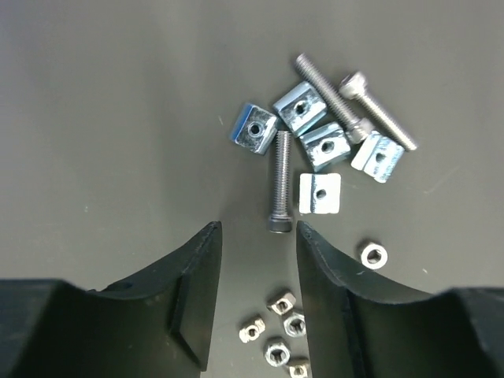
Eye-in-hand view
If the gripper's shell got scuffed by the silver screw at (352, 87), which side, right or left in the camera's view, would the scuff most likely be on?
right

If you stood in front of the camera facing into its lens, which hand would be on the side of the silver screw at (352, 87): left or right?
left

